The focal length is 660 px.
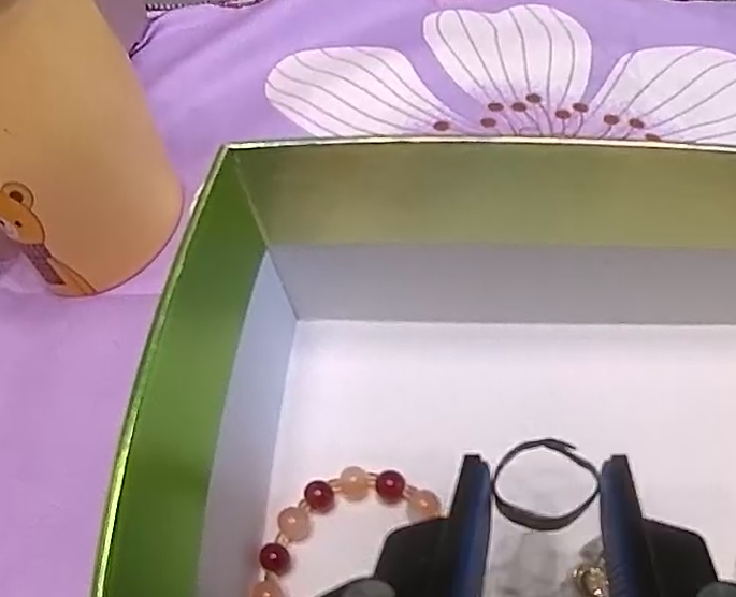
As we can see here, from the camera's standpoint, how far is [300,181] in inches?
6.04

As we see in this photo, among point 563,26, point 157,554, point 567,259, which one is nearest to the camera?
point 157,554

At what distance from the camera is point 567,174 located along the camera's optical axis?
0.458 ft

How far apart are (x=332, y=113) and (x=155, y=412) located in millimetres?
177

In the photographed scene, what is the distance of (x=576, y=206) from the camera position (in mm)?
147

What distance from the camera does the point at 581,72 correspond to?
10.36 inches

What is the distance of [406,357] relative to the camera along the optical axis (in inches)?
7.54

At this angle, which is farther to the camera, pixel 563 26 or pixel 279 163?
pixel 563 26

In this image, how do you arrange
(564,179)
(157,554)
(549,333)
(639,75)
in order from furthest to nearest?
1. (639,75)
2. (549,333)
3. (564,179)
4. (157,554)

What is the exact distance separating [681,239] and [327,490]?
0.112 metres

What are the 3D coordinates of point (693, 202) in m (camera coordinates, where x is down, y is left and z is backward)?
(-0.023, -0.075, -0.140)

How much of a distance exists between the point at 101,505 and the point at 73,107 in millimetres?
116

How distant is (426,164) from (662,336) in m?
0.092

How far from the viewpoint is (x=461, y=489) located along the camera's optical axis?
0.110 meters

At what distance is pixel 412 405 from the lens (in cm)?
18.3

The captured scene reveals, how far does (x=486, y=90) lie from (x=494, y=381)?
13.8 cm

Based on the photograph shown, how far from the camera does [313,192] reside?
6.12 inches

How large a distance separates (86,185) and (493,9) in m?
0.208

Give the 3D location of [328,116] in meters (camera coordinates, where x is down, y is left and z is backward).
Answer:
(-0.073, 0.018, -0.263)

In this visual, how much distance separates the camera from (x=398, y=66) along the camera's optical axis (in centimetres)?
27.5

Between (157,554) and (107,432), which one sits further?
(107,432)

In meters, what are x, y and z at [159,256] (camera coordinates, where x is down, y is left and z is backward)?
(-0.015, 0.077, -0.234)

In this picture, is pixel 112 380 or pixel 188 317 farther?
pixel 112 380
